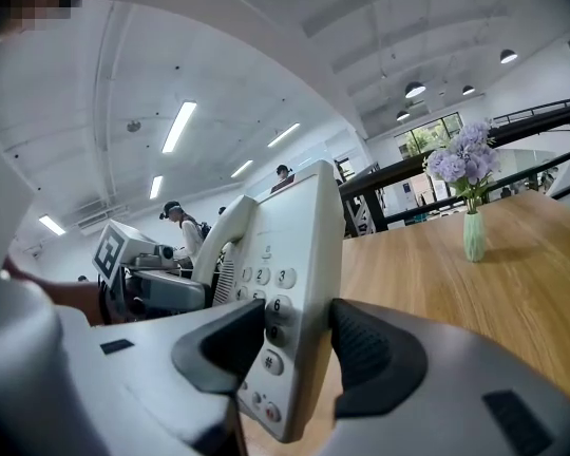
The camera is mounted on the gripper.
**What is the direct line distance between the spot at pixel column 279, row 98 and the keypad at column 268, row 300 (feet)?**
15.4 feet

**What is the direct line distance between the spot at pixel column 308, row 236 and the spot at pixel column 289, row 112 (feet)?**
17.1 feet

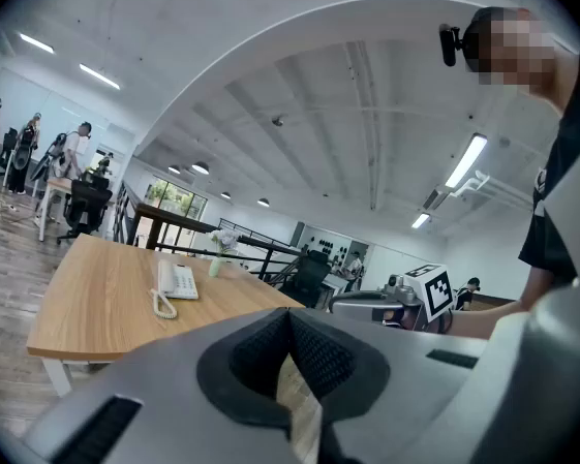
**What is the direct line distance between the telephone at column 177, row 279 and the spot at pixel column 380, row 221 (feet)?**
19.3 feet

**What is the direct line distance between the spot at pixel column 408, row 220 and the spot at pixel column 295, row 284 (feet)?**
15.7 feet

